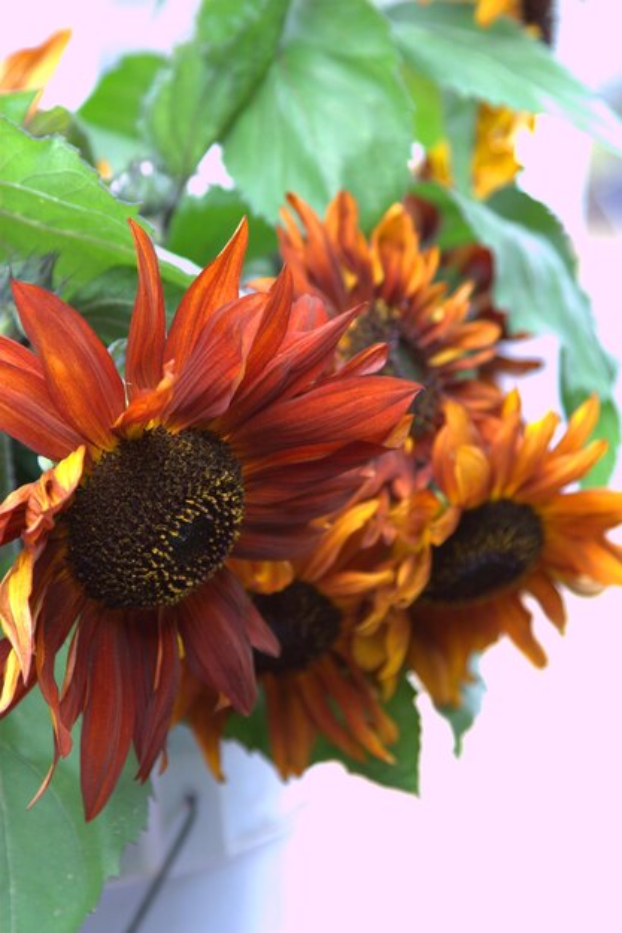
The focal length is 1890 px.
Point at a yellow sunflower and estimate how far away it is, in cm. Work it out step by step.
Position in the image: (324, 634)
Endpoints: (220, 774), (399, 455)
Size in pixels = √((399 - 220)² + (774 - 455)²) = 366 px
Actual size ≈ 12.4 cm
Distance from the camera = focal length · actual size / size in pixels = 1890 · 12.4 / 366 = 64.0 cm
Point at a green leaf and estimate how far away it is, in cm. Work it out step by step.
Position in the image: (536, 279)
Endpoints: (428, 185), (610, 391)
Size in pixels = √((610 - 428)² + (391 - 185)²) = 275 px
Actual size ≈ 10.9 cm
Distance from the camera = focal length · actual size / size in pixels = 1890 · 10.9 / 275 = 74.9 cm
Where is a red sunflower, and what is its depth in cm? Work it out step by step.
Position in the image: (393, 301)
Endpoints: (291, 194), (497, 409)
Size in pixels = √((497 - 291)² + (409 - 194)²) = 298 px
Actual size ≈ 10.4 cm
Distance from the camera = focal length · actual size / size in pixels = 1890 · 10.4 / 298 = 66.0 cm
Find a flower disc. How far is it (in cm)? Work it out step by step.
Position in the image: (155, 517)
Endpoints: (87, 592), (224, 443)
Size in pixels = √((224 - 87)² + (592 - 443)²) = 202 px
Actual size ≈ 5.7 cm
Distance from the camera = focal length · actual size / size in pixels = 1890 · 5.7 / 202 = 53.3 cm
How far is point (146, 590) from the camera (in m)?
0.538
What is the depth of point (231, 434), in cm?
53.9
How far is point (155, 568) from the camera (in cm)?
53.4
